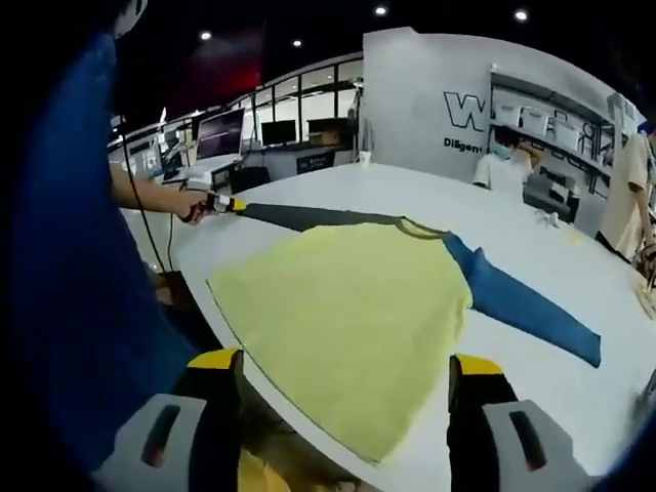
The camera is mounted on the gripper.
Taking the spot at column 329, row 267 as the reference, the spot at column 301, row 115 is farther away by 143 inches.
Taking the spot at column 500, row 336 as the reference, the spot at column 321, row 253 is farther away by 7 inches.
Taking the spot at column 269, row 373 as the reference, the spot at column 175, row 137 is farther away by 123 inches.
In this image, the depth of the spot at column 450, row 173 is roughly 95 inches.
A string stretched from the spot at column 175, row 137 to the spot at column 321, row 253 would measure 218 inches.
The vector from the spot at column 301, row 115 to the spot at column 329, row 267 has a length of 192 inches.
